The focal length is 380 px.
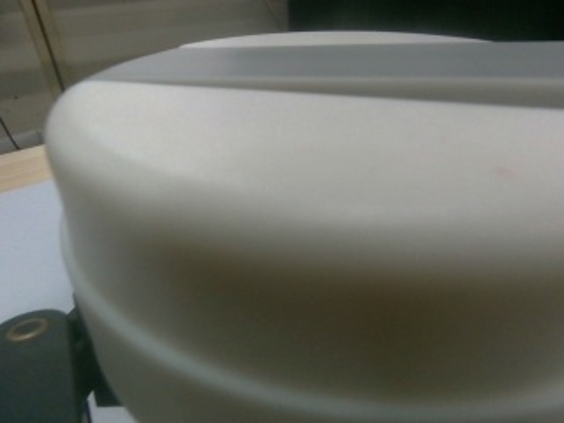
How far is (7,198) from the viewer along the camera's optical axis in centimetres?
27.1

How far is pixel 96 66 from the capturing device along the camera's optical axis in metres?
1.26

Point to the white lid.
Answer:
[363, 221]

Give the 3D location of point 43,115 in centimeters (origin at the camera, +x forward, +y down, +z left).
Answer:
(123.6, -30.5, 75.7)

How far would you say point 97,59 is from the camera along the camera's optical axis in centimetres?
125.2

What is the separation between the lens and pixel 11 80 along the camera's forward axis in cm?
113.2

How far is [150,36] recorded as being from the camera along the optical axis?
1.31 metres

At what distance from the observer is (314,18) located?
4.455ft

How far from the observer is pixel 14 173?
0.30 meters

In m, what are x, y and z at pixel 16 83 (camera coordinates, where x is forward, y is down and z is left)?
(1.146, -0.376, 0.778)

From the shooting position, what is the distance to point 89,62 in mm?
1242
